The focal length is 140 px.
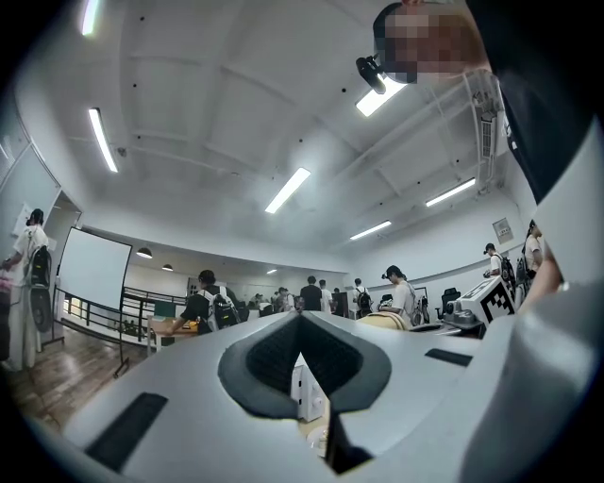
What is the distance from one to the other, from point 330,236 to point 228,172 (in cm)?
416.0

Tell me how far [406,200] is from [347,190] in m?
1.710

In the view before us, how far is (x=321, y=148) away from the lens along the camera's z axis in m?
2.383

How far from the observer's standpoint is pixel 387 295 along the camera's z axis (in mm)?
4255

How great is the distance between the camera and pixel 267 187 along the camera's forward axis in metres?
3.277

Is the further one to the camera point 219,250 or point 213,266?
point 213,266

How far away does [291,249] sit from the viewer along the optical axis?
14.491ft

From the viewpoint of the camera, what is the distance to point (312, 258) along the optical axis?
481.1cm

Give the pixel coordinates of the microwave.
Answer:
(307, 388)

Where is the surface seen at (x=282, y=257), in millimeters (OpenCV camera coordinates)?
(-477, 449, 4127)

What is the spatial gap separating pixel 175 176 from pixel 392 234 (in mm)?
6740

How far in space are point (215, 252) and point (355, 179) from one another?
11.903ft

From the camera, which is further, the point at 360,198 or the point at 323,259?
the point at 323,259

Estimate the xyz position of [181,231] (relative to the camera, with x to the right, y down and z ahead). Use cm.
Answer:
(-265.7, -23.0, 270.6)

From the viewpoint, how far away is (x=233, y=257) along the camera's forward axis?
3282 mm

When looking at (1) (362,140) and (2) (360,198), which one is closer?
(1) (362,140)

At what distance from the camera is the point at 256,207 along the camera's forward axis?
3896 millimetres

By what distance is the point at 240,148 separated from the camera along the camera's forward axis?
235.3 cm
